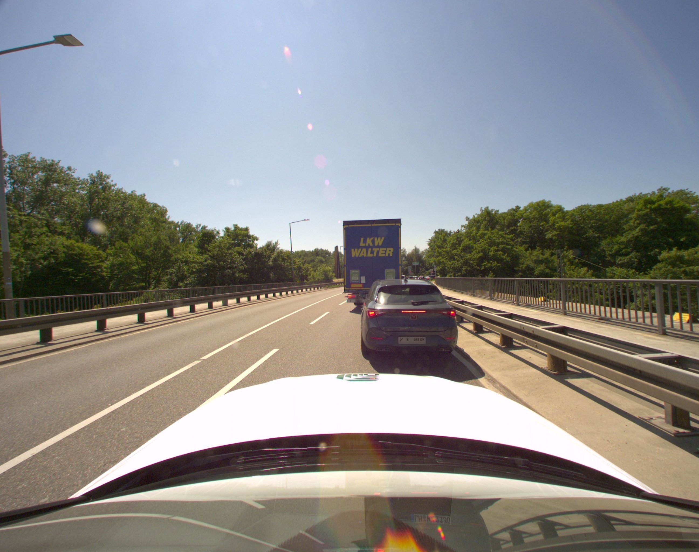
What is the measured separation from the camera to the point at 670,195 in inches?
2083

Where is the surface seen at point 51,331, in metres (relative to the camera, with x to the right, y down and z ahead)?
(-7.34, 1.37, 6.34)

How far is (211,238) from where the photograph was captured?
108 ft

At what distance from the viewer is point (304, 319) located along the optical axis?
9.57 metres

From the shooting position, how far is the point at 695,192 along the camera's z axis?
5117 centimetres

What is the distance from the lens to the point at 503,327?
439 centimetres

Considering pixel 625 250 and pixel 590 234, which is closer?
pixel 625 250

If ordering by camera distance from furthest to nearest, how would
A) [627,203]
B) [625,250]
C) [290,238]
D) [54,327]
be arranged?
[627,203] → [625,250] → [290,238] → [54,327]

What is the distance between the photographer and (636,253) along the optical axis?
4653cm

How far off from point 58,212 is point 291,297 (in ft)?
175

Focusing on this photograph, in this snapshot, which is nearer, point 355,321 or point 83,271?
point 355,321

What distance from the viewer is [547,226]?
52506 millimetres

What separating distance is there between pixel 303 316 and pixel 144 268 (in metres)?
37.4

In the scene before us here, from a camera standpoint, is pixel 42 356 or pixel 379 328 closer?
pixel 379 328

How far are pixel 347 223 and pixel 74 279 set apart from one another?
39.7 meters

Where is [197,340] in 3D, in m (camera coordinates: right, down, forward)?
(-3.94, 1.63, 6.56)

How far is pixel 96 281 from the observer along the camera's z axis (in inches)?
1428

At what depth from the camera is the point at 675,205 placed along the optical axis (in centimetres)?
4462

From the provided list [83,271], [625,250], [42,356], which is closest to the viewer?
[42,356]

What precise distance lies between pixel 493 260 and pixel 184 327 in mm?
43301

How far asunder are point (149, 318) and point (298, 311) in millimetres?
5540

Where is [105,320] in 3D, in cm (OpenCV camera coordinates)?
(-728, 132, 765)

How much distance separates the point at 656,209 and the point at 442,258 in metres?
38.2
